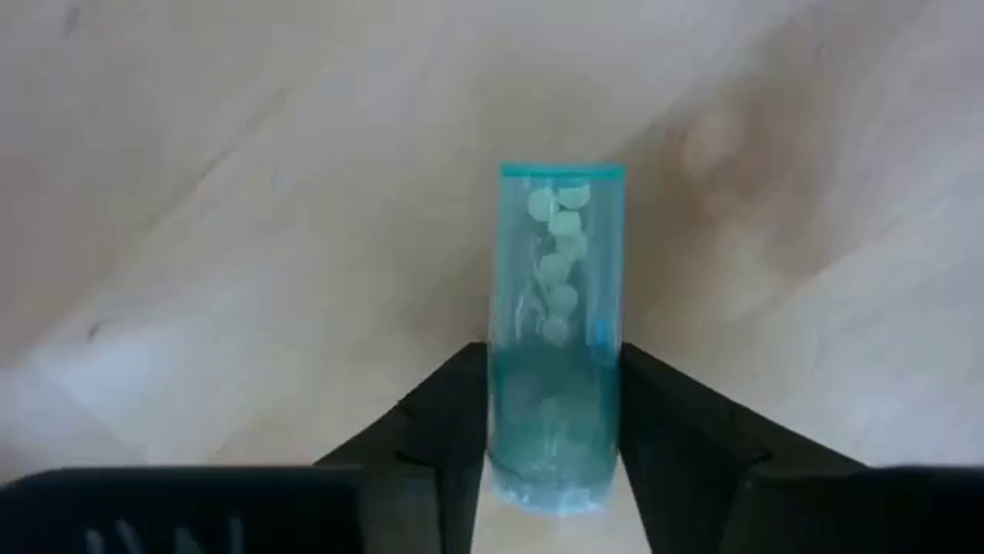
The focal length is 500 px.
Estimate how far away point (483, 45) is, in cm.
9.4
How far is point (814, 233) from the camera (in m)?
0.100
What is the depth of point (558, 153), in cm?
9.9
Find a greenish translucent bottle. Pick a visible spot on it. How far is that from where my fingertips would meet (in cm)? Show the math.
Where the fingertips would meet: pixel (542, 368), depth ≈ 11.0 cm
Greenish translucent bottle: pixel (555, 325), depth ≈ 9.2 cm
Forward = object depth - fingertip depth = 9.2 - 11.0 = -1.8 cm
Right of the fingertips ≈ 0.1 cm
Down from the fingertips ≈ -1.1 cm
Total distance = √(forward² + right² + down²) = √((-1.8)² + 0.1² + (-1.1)²) = 2.1 cm
